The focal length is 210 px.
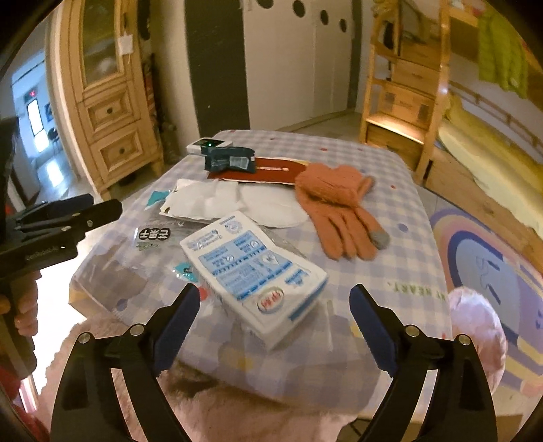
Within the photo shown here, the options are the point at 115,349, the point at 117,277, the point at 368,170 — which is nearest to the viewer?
the point at 115,349

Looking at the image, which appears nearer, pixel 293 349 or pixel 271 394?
pixel 271 394

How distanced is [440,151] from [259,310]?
4.247ft

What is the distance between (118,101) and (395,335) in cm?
125.5

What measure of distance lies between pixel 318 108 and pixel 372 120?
80.3cm

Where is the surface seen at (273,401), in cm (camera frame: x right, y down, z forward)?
(-0.1, 11.8, 11.0)

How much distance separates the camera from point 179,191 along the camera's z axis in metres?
0.238

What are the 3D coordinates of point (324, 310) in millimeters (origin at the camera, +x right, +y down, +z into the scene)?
(41, 65, 159)

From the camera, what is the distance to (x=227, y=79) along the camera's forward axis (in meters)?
0.935

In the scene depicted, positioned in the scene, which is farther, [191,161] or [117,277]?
[191,161]

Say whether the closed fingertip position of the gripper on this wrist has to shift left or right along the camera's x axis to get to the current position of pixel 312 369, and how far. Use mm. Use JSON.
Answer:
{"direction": "right", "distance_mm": 27}

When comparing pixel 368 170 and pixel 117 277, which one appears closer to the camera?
pixel 117 277

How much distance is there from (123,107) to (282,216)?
111.3 centimetres

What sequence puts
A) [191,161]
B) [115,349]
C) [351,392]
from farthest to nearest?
1. [191,161]
2. [351,392]
3. [115,349]

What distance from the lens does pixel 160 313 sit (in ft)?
0.256

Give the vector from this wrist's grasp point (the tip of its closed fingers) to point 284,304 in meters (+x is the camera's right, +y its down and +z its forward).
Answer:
(0.005, 0.008, -0.005)

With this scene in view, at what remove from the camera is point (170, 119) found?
3.688ft

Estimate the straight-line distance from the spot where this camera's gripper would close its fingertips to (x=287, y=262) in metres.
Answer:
0.029

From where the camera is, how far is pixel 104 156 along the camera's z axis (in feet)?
2.537

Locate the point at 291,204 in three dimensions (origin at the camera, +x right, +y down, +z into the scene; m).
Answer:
(0.021, -0.034, 0.255)

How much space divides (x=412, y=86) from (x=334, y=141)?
1634 mm

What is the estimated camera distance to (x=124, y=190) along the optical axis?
108.3 centimetres

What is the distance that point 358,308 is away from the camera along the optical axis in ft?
0.321

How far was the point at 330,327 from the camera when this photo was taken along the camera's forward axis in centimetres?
14.9

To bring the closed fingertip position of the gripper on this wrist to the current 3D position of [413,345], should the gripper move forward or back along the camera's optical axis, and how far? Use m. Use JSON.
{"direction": "back", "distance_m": 0.071}

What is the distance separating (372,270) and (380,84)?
4.949 ft

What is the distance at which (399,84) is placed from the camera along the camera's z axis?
43.79 inches
